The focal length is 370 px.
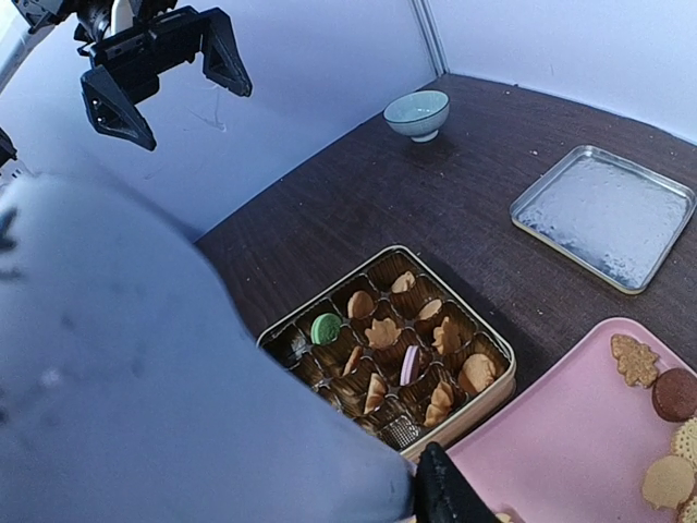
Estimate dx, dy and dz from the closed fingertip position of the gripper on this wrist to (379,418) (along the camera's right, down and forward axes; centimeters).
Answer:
(1.9, 7.3, 18.5)

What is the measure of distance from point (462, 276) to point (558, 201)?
157 millimetres

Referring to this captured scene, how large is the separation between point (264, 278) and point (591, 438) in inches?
17.19

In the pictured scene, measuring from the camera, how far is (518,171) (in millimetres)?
459

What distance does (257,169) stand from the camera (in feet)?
2.347

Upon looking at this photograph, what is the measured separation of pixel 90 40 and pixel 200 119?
368 millimetres

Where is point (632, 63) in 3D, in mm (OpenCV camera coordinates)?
(421, -296, 394)

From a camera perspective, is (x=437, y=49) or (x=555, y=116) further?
(x=437, y=49)

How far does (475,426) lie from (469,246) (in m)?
0.207

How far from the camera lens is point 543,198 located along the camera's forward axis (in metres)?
0.405

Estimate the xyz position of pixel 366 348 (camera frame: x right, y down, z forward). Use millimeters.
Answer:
(11, 78, 320)

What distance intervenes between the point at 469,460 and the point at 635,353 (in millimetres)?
166

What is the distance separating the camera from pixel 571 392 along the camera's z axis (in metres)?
0.256

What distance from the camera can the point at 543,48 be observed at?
0.522 meters

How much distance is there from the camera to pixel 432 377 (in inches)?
11.07

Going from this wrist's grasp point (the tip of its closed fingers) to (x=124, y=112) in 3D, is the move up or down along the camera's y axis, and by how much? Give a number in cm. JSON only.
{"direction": "up", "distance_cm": 15.9}

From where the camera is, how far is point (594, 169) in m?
0.405

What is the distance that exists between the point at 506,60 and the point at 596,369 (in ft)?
2.010

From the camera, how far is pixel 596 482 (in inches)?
7.90

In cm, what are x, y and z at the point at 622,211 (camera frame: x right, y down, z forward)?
(31.0, -5.5, 34.7)

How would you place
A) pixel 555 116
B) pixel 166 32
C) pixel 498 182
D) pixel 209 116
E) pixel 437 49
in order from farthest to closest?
pixel 437 49 > pixel 209 116 > pixel 555 116 > pixel 498 182 > pixel 166 32

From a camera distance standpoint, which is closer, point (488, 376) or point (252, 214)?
point (488, 376)

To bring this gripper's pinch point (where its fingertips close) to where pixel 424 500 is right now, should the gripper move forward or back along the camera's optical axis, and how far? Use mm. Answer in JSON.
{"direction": "back", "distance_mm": 21}

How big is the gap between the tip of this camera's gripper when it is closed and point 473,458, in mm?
215

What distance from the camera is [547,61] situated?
53.6 cm

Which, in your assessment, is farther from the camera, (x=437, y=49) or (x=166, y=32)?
(x=437, y=49)

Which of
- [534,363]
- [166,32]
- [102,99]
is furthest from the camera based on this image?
[534,363]
